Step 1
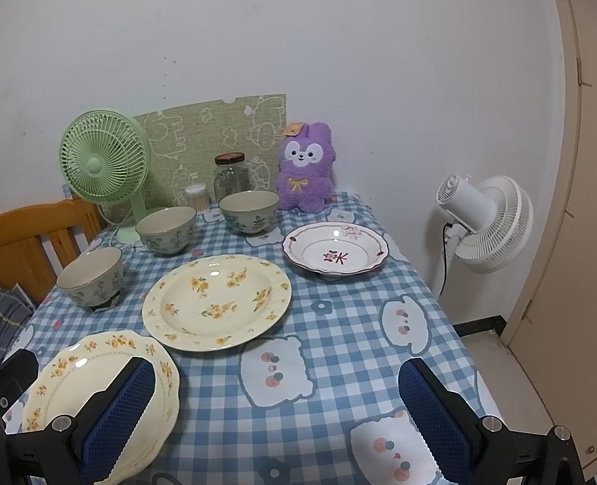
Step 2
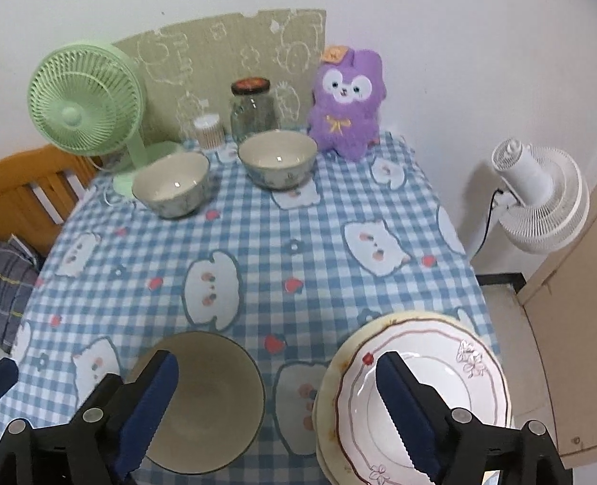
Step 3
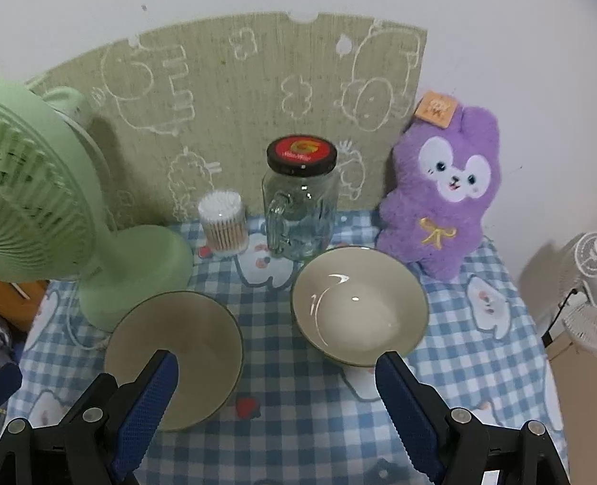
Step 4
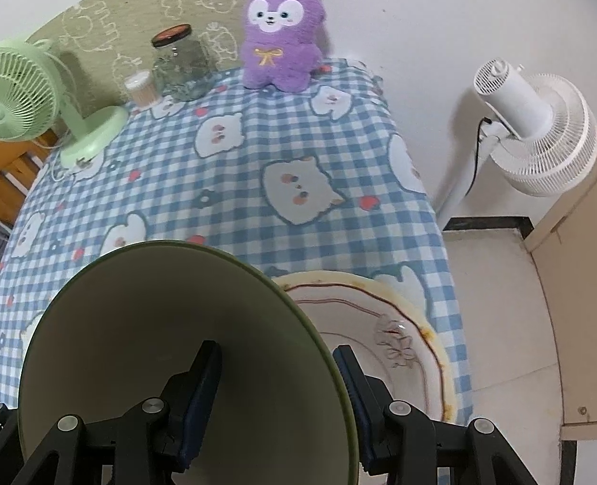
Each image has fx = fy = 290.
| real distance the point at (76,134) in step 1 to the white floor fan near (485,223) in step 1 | 98 cm |
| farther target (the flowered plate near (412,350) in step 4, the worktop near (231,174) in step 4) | the worktop |
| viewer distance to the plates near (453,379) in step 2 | 25 cm |
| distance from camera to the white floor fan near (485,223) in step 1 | 67 cm |
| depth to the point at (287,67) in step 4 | 41 cm |
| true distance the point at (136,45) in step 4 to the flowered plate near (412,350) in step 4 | 65 cm |
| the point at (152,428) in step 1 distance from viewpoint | 22 cm |
